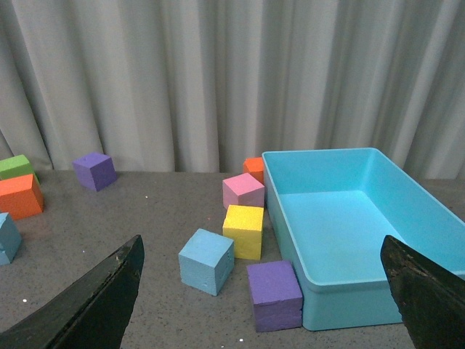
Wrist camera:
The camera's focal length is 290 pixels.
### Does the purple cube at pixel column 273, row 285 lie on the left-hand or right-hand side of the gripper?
I'm going with right.

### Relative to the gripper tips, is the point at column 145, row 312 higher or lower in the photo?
In the photo, the point at column 145, row 312 appears lower than the gripper tips.

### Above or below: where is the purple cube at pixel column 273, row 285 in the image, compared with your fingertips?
The purple cube at pixel column 273, row 285 appears below the fingertips in the image.

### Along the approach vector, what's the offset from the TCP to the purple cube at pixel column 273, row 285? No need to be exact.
Around 16 centimetres to go.

